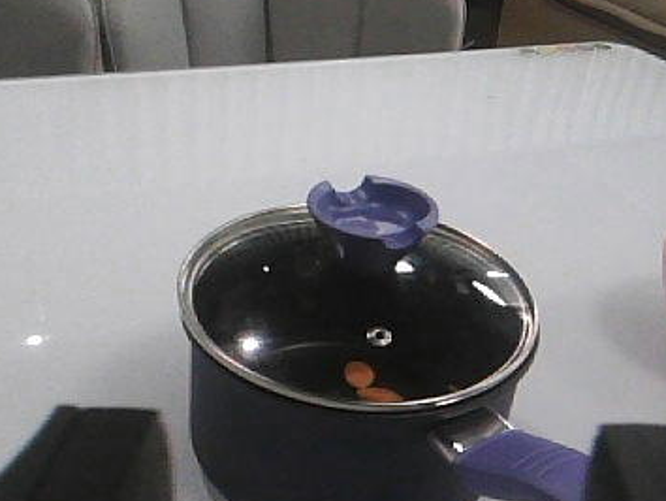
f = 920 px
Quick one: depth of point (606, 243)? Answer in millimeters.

712 millimeters.

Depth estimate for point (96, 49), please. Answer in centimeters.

106.4 centimeters.

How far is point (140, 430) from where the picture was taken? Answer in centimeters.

10.6 centimeters.

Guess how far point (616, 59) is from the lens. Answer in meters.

1.106 meters.

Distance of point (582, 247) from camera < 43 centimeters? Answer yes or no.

No.

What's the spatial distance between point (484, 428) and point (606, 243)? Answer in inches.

14.5 inches.

